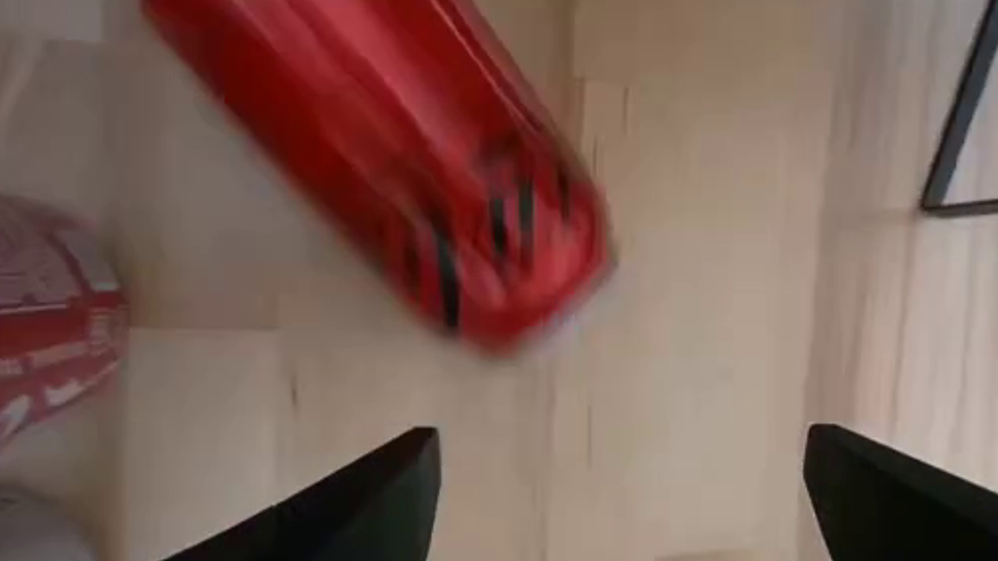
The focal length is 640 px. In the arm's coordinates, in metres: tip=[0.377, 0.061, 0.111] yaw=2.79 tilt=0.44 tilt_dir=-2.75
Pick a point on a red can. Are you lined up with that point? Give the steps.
Red can: pixel (356, 64)
Spot straight below the gripper: (488, 369)
Offset right in the picture: about -0.043 m
Offset up in the picture: about 0.076 m
Picture right, in the arm's axes = (cos(yaw), sin(yaw)) = (cos(2.79), sin(2.79)) = (-0.939, 0.344)
Picture up, in the arm's axes = (-sin(yaw), cos(yaw)) = (-0.344, -0.939)
Move = offset right * picture right + offset up * picture up = -0.043 * (-0.939, 0.344) + 0.076 * (-0.344, -0.939) = (0.014, -0.086) m
Goal = tip + move = (0.377, 0.061) + (0.014, -0.086) = (0.391, -0.025) m
Distance to move = sqrt(0.014^2 + (-0.086)^2) = 0.087 m
Lined up (within 0.02 m)? 0.087 >= 0.02, so no
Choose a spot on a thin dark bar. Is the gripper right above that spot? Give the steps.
Thin dark bar: pixel (993, 26)
Spot straight below the gripper: (488, 369)
Offset right in the picture: about 0.233 m
Offset up in the picture: about 0.147 m
Picture right, in the arm's axes = (cos(yaw), sin(yaw)) = (cos(2.79), sin(2.79)) = (-0.939, 0.344)
Picture up, in the arm's axes = (-sin(yaw), cos(yaw)) = (-0.344, -0.939)
Move = offset right * picture right + offset up * picture up = 0.233 * (-0.939, 0.344) + 0.147 * (-0.344, -0.939) = (-0.269, -0.058) m
Goal = tip + move = (0.377, 0.061) + (-0.269, -0.058) = (0.108, 0.003) m
Distance to move = sqrt((-0.269)^2 + (-0.058)^2) = 0.275 m
Lined up (within 0.02 m)? 0.275 >= 0.02, so no
